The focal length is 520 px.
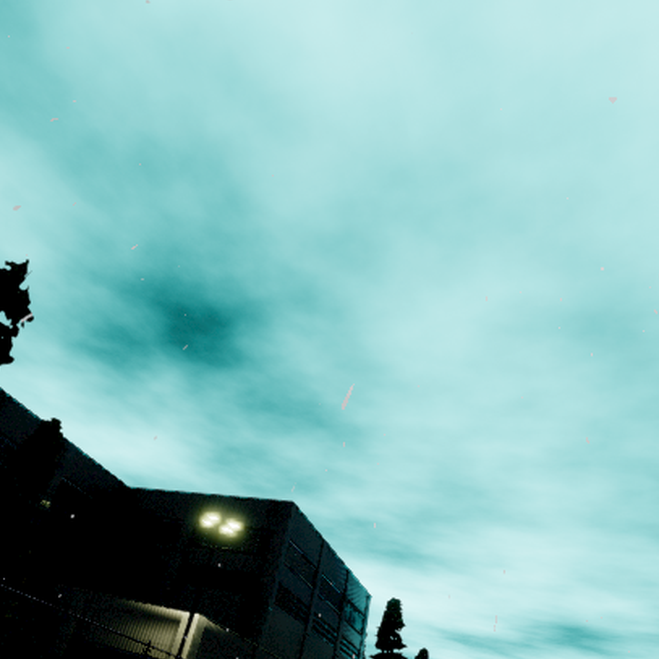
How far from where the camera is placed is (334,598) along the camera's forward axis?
4609 centimetres

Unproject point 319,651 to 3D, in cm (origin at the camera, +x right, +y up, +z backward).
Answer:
(-101, -2806, -4188)

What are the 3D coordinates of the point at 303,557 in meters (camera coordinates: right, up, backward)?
(-2.28, -19.13, -40.33)

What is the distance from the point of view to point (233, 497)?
4034 cm

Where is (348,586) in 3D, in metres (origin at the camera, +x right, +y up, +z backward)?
(1.66, -26.03, -48.96)

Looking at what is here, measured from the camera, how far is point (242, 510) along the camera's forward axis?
39306mm

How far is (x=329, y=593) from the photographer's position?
44982 millimetres

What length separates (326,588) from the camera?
146 ft

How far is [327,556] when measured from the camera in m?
44.9

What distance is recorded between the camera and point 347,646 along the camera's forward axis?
4813 centimetres

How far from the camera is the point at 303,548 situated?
40181 mm

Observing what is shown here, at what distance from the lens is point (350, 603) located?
163 ft
